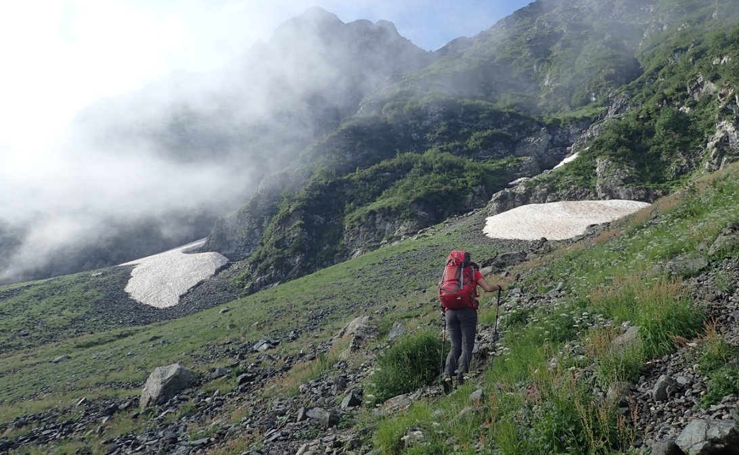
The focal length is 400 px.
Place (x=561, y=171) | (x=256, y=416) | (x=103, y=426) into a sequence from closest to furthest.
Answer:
(x=256, y=416) → (x=103, y=426) → (x=561, y=171)

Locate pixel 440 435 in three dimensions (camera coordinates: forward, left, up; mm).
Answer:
(5361, -955, -2780)

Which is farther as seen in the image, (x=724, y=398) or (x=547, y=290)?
(x=547, y=290)

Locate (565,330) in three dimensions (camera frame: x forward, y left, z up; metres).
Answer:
(7.23, -3.52, -1.86)

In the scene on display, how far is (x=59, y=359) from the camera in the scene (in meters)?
33.6

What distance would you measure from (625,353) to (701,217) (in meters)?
8.56

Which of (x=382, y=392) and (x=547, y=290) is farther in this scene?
(x=547, y=290)

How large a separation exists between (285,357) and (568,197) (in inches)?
2099

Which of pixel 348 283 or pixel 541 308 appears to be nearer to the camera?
pixel 541 308

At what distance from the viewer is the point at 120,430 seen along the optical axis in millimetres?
14965

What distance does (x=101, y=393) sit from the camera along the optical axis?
2037 cm

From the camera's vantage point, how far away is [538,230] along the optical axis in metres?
43.5

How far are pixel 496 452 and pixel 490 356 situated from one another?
11.9 ft

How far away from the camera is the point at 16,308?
62.8m

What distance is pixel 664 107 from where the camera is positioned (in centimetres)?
6483

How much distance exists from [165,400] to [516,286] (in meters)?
15.2

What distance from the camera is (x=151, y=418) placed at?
1553cm

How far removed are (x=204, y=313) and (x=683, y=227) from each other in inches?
1984

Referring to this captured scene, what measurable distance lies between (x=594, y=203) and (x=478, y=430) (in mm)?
53754

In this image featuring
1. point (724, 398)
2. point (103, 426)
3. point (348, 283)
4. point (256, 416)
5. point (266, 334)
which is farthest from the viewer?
point (348, 283)

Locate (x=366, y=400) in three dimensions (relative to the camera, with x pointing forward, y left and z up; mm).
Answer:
(8635, 65, -3740)

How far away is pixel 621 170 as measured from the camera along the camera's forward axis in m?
57.6

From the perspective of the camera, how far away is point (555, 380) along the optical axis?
5217 millimetres
